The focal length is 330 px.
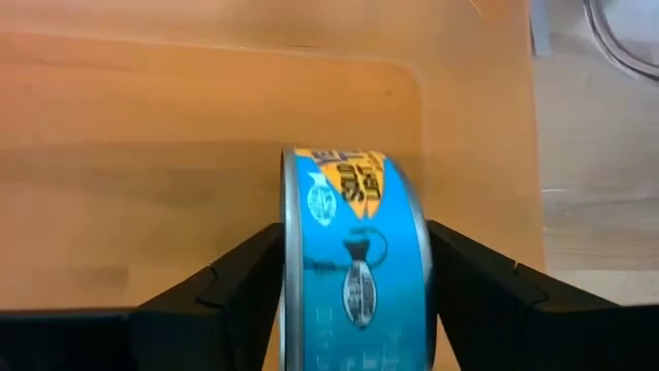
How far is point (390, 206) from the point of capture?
0.089 meters

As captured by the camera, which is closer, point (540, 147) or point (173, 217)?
point (173, 217)

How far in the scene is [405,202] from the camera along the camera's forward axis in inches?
3.60

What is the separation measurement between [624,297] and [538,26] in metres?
0.155

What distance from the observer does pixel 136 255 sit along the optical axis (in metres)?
0.148

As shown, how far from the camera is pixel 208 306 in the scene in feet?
0.191

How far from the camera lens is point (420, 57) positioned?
175mm

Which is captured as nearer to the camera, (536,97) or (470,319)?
(470,319)

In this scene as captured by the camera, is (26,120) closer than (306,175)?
No

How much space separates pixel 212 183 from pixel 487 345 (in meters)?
0.126

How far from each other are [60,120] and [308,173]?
13.3 cm

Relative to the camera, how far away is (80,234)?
0.480ft

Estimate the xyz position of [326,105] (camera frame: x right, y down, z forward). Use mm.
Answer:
(0, -38, 168)

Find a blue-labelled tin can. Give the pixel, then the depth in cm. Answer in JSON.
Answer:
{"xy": [355, 262], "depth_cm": 8.1}

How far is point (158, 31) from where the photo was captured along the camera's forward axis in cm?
16.0

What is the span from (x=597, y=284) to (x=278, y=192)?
0.173 m

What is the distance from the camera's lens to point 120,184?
151mm

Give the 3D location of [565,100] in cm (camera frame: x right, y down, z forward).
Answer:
(13.4, -4.6, 18.6)
